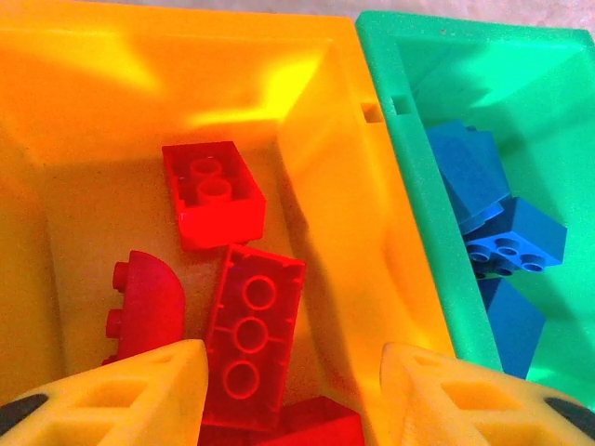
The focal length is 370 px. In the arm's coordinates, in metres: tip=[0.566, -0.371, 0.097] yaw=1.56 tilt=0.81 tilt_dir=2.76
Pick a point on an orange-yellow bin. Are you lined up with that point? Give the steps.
Orange-yellow bin: pixel (316, 139)
Spot straight below the gripper: (255, 352)
Offset right in the image ≈ 0.015 m
Offset up in the image ≈ 0.075 m
Image right, in the arm's axes = (cos(yaw), sin(yaw)) = (cos(1.56), sin(1.56)) = (0.011, 1.000)
Image up, in the arm's axes = (-sin(yaw), cos(yaw)) = (-1.000, 0.011)
Move = offset right × image right + offset up × image up = 0.015 × (0.011, 1.000) + 0.075 × (-1.000, 0.011) = (-0.075, 0.016) m
Goal = tip + move = (0.566, -0.371) + (-0.075, 0.016) = (0.491, -0.355) m
Length of the move = √((-0.075)² + 0.016²) = 0.077 m
Lined up (within 0.02 m)? 0.077 ≥ 0.02, so no
